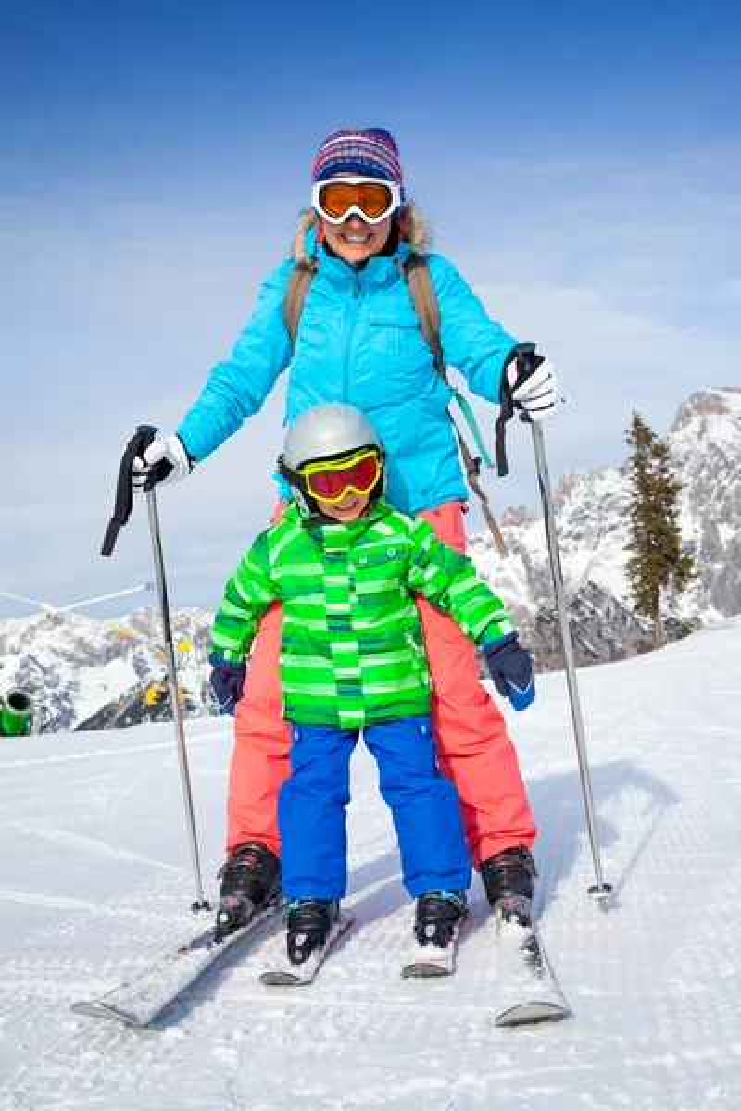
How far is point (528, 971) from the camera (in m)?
2.26
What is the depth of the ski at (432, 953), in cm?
246.9
